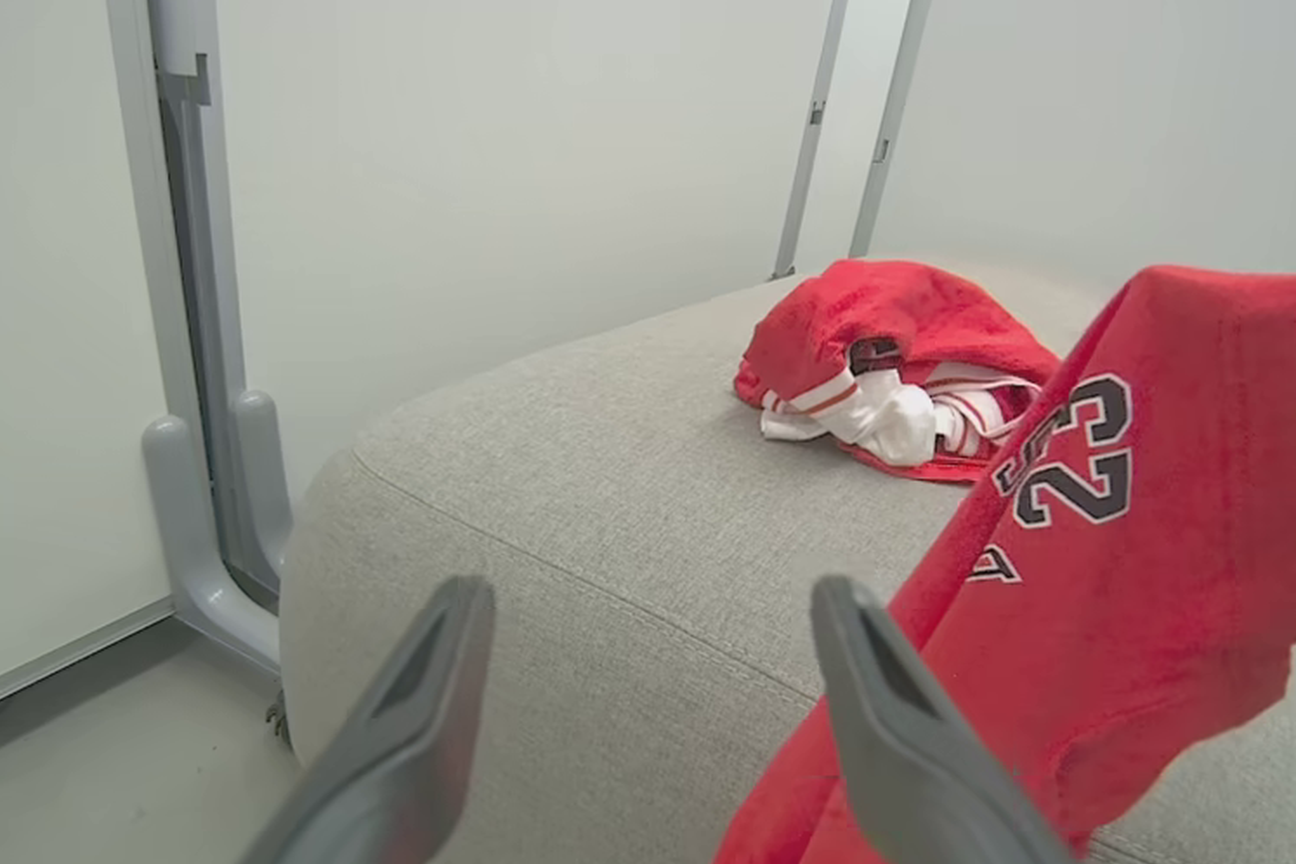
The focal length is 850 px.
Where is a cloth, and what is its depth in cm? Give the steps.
Pixel: (892, 361)
Edge pixels: (871, 462), (924, 266)
Apparent size = √((924 - 871)² + (462 - 266)²) = 203 px
Actual size ≈ 10.7 cm
Depth = focal length · actual size / apparent size = 850 · 10.7 / 203 = 44.8 cm
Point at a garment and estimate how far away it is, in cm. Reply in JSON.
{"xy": [1100, 604], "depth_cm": 21.0}
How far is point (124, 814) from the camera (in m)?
0.631
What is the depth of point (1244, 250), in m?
1.120
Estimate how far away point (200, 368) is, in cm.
68.7
